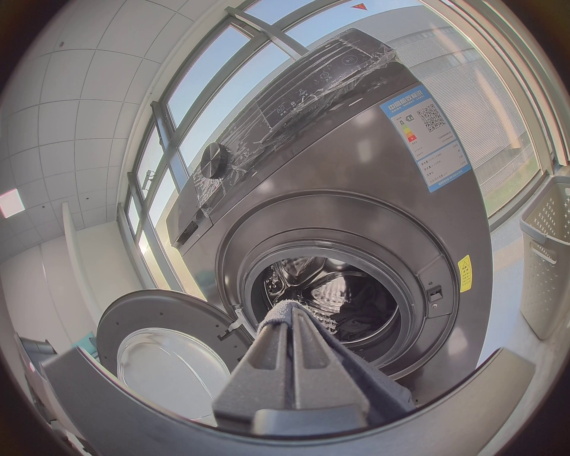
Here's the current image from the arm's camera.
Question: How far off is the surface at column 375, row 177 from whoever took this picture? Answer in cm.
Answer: That's 15.3 cm.

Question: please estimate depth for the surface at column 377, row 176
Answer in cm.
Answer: Approximately 15.2 cm.

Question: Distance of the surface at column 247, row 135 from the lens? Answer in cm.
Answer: 20.0 cm from the camera.

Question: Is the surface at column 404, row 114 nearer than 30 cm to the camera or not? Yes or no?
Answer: Yes

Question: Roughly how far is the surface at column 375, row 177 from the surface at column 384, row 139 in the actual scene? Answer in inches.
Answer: About 1.7 in apart.

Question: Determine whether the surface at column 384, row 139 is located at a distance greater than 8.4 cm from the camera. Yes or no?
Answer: Yes

